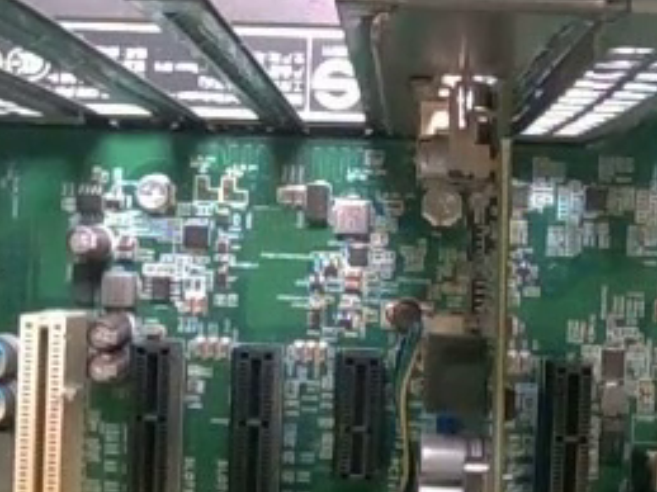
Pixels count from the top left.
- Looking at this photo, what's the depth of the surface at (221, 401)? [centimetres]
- 20.6 centimetres
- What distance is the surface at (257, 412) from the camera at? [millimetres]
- 201 millimetres
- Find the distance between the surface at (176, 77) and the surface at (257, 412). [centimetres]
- 7.6 centimetres
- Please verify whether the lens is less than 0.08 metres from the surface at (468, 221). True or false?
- False
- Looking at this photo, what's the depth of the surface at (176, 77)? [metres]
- 0.156 metres
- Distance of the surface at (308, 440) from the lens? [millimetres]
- 204 millimetres
